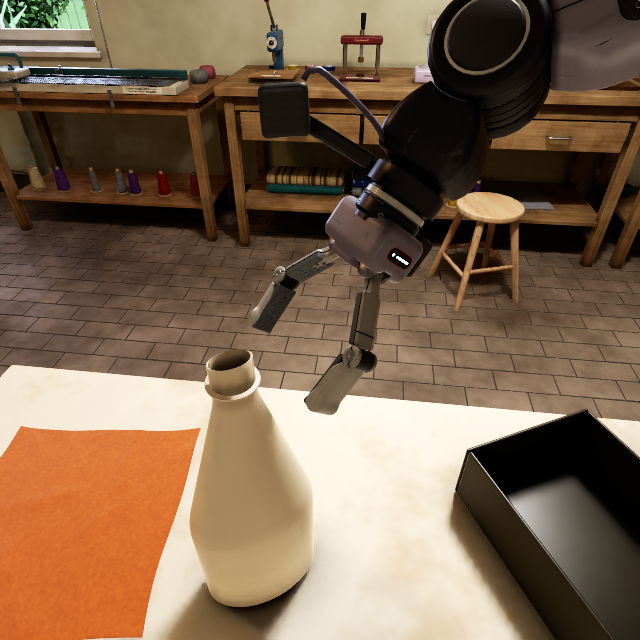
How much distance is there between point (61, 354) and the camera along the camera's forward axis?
1.952 meters

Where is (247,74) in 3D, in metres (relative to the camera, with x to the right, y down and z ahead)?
(-0.377, -1.276, 2.417)

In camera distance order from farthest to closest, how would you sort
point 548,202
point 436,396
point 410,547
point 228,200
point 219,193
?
point 228,200 → point 219,193 → point 548,202 → point 436,396 → point 410,547

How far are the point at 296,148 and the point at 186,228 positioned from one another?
85.3 centimetres

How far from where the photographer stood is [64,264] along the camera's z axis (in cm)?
254.5

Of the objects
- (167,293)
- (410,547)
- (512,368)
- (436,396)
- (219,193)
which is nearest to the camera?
(410,547)

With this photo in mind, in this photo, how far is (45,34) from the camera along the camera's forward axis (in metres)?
2.840

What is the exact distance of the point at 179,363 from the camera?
6.252ft

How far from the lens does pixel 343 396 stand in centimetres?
26.1

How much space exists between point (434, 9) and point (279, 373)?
204.8 cm

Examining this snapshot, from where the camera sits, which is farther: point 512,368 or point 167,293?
point 167,293

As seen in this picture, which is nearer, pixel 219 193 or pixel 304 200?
pixel 304 200

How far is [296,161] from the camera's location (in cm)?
297.9

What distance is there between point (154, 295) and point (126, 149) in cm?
134.8

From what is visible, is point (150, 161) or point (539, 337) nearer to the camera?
point (539, 337)

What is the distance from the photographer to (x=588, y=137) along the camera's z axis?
6.945 feet

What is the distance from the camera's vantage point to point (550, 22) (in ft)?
0.701

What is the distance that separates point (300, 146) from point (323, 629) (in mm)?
2868

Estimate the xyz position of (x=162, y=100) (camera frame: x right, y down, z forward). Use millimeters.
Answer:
(-770, -1073, 2274)

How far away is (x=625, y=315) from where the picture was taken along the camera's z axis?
7.082 feet

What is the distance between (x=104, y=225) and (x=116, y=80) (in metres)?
0.923

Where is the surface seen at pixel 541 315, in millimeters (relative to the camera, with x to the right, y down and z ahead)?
(1029, -21, 2160)

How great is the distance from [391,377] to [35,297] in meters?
1.776
